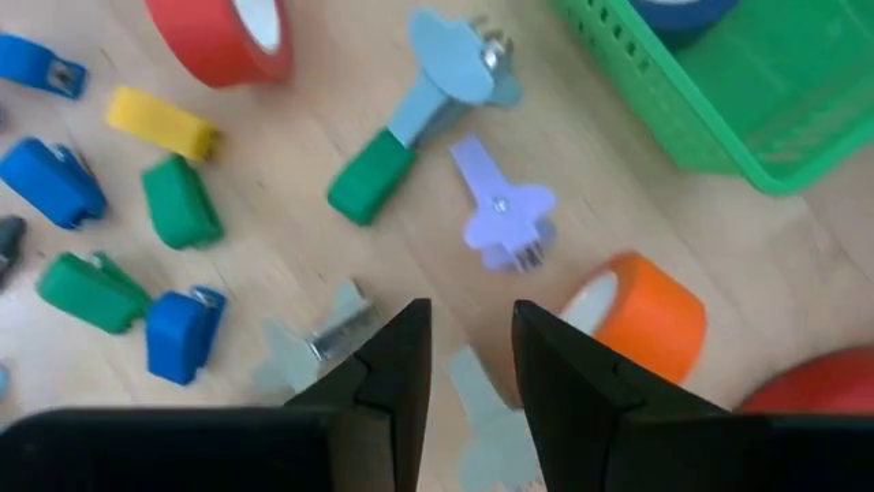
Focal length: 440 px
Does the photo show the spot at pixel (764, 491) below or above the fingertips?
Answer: In the photo, the spot at pixel (764, 491) is below the fingertips.
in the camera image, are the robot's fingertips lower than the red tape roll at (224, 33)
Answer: Yes.
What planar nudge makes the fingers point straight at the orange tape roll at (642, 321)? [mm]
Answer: Move 48 mm to the right and 8 mm down.
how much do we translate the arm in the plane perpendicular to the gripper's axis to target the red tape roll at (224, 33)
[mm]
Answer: Needs 80 mm to the left and 70 mm up to point at the red tape roll at (224, 33).
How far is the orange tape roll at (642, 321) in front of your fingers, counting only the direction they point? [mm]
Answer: 14 mm ahead.
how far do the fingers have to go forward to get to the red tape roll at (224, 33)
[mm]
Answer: Around 65 mm to go.
